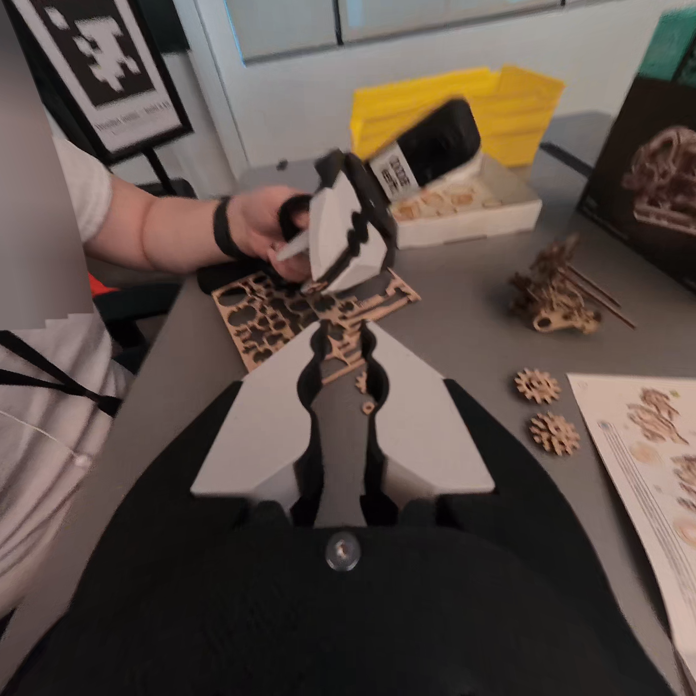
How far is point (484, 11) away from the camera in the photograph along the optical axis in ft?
6.685

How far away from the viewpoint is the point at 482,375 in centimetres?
23.7

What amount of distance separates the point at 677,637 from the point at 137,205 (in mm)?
566

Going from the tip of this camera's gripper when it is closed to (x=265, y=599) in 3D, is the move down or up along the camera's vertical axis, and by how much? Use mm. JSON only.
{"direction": "down", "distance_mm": 52}

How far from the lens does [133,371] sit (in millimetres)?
473

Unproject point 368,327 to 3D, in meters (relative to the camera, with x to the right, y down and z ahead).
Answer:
(0.009, -0.009, 0.126)

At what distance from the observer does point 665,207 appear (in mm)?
272

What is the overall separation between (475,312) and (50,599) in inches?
14.61

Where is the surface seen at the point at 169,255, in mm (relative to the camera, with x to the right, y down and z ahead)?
(-224, -117, 368)

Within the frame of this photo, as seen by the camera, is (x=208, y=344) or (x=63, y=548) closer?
(x=63, y=548)

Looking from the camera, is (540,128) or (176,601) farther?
(540,128)

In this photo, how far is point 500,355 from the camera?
0.248m

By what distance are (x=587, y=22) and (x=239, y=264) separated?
3281 millimetres

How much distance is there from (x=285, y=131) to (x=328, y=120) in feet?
1.194

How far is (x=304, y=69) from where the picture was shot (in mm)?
2138

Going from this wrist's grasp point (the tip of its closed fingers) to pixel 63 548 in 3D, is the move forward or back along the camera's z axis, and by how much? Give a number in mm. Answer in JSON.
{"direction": "forward", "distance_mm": 39}

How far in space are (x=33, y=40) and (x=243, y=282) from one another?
649 millimetres

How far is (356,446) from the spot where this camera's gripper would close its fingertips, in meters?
0.104

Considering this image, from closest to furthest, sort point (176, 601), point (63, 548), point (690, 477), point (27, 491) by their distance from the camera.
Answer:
point (176, 601), point (690, 477), point (63, 548), point (27, 491)

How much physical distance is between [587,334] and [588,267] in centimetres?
10.1

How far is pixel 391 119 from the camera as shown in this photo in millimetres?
412

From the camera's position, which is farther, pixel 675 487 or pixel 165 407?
pixel 165 407

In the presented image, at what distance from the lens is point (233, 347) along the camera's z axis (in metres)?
0.294

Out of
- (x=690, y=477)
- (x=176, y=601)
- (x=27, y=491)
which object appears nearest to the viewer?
(x=176, y=601)

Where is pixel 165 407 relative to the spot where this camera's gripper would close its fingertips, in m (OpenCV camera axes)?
(-0.158, 0.065, 0.103)

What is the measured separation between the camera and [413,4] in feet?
6.540

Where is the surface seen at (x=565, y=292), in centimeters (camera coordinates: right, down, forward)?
(17.5, -4.5, 23.5)
